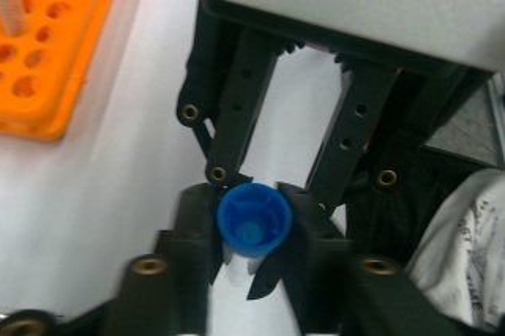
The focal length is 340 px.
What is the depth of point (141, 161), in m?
0.255
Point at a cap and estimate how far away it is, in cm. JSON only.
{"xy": [253, 218], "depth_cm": 9.6}
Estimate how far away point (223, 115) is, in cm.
11.3
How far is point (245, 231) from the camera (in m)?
0.096
